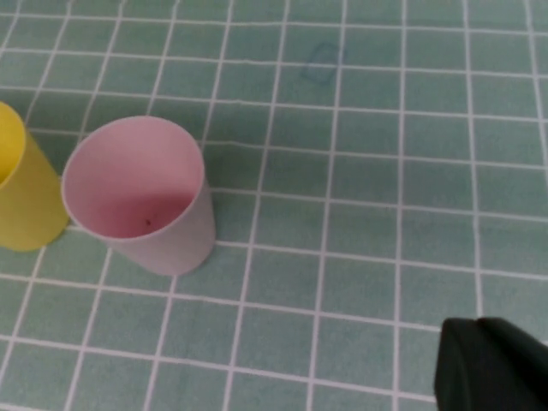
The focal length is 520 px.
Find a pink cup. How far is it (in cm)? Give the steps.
Pixel: (135, 188)
Endpoints: (79, 145), (214, 231)
Span in the image = sqrt((214 - 79)**2 + (231 - 145)**2) = 160 px
Real span ~ 10.1 cm
Distance from the camera = focal length * real span / span in the image = 520 * 10.1 / 160 = 32.8 cm
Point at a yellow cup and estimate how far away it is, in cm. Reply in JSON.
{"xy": [32, 214], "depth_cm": 33.6}
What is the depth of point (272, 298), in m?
0.346
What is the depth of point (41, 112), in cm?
43.8
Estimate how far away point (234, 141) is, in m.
0.408
